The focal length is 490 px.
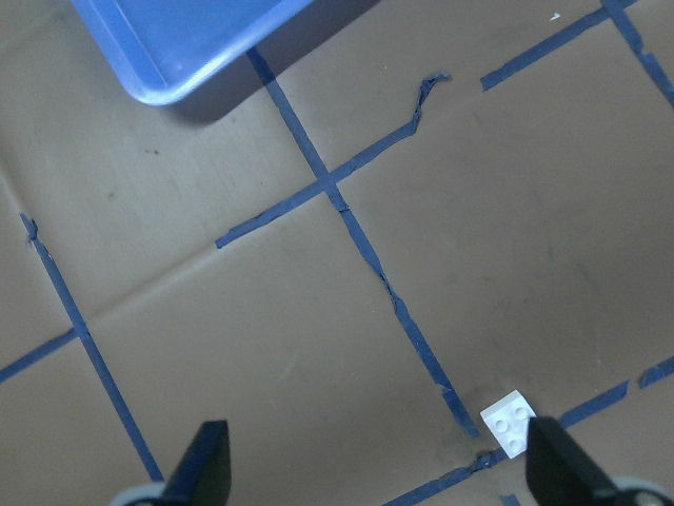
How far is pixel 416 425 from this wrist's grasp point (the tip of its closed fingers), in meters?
0.217

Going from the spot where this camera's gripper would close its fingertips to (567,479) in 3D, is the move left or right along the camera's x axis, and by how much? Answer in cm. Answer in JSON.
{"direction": "right", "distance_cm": 4.4}

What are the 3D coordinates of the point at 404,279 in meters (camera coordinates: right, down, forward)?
(0.046, 0.023, 0.364)

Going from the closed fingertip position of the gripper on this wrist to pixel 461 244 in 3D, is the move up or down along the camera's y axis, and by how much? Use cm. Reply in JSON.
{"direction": "up", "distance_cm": 6.4}

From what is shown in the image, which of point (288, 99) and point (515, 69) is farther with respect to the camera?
point (288, 99)

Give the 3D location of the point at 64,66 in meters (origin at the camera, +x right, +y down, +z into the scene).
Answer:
(-0.237, -0.156, 0.413)

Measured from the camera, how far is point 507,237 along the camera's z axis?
1.159ft

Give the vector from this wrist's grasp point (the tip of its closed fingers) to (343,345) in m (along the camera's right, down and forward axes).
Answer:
(-0.010, 0.012, 0.210)

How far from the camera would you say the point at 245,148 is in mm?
385

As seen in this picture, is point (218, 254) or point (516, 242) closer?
point (516, 242)

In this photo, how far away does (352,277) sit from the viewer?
370mm

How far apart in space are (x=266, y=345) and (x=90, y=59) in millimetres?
282

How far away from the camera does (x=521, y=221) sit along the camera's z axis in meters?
0.352

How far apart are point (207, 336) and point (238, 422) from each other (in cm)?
7.1

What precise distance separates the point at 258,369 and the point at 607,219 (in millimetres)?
279

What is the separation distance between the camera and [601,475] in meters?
0.112

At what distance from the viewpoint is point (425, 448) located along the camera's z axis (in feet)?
1.178

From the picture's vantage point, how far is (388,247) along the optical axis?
1.202ft

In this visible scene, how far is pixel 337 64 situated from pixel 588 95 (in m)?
0.184

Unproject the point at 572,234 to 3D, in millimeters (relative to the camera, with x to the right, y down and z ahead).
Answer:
(163, -11, 346)

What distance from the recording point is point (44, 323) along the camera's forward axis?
410 mm

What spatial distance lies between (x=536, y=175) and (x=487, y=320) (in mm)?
111

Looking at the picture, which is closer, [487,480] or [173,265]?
[487,480]

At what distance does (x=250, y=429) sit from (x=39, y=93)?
0.335 m

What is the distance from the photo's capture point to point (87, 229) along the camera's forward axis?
0.406 meters
